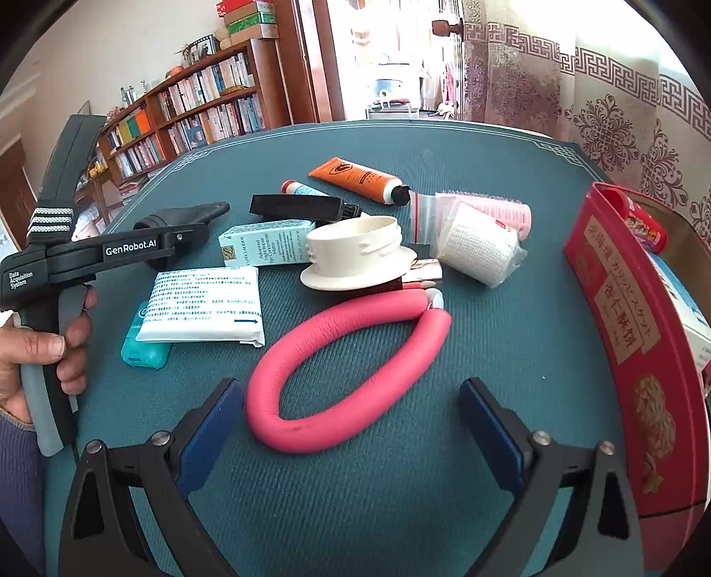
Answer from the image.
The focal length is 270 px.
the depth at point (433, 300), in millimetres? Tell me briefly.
Depth: 134 mm.
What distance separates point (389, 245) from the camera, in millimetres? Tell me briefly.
Depth: 129 mm.
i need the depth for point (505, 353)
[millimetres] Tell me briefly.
Point (505, 353) sits about 121 mm away.
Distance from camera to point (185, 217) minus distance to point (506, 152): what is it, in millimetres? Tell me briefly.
About -81 mm.
